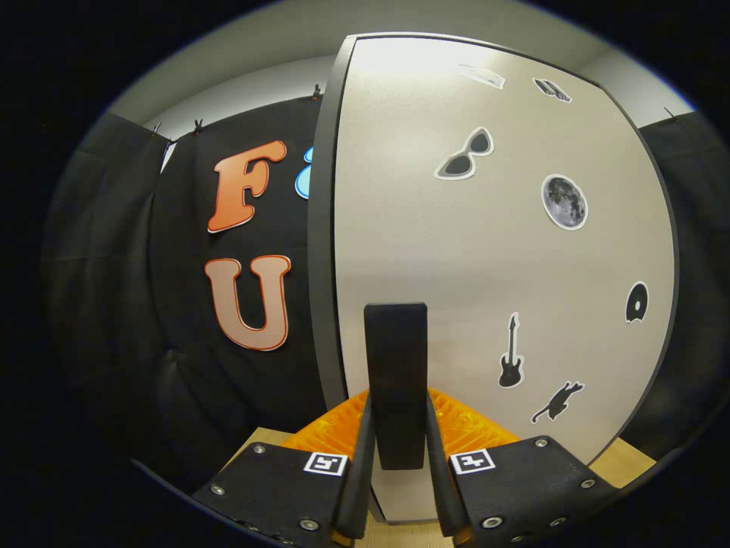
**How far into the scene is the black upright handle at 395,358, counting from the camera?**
Around 12.0 cm.

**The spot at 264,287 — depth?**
Around 65.9 cm.

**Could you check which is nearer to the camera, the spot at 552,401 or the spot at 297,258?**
The spot at 552,401.

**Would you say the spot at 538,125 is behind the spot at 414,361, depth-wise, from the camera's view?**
Yes.

